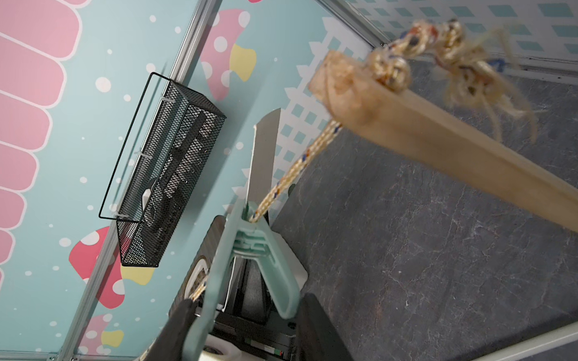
**hey which is further back, point [239, 86] or point [86, 326]
Use a full sentence.**
Comparing point [239, 86] with point [86, 326], the object at greater depth is point [86, 326].

**Is the camera more than 100 cm away from point [119, 119]? Return a boolean.**
False

**100 cm: is point [139, 208] farther than that from the camera? Return a boolean.**
False

